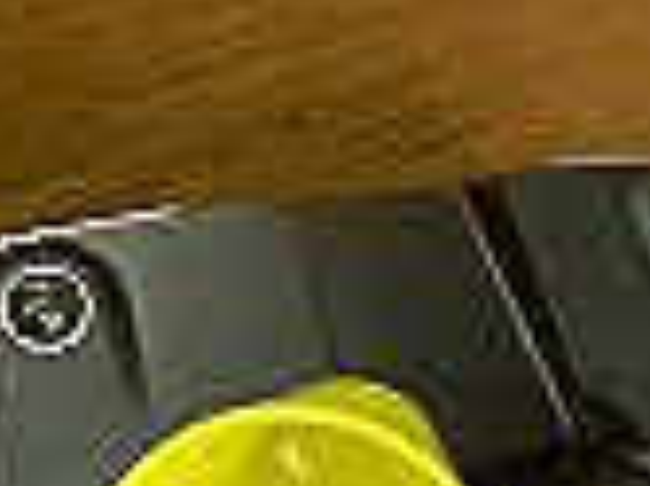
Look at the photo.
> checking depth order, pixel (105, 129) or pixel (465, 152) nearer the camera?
pixel (465, 152)
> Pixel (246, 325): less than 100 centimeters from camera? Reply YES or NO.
YES
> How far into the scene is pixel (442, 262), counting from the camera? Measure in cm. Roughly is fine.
60
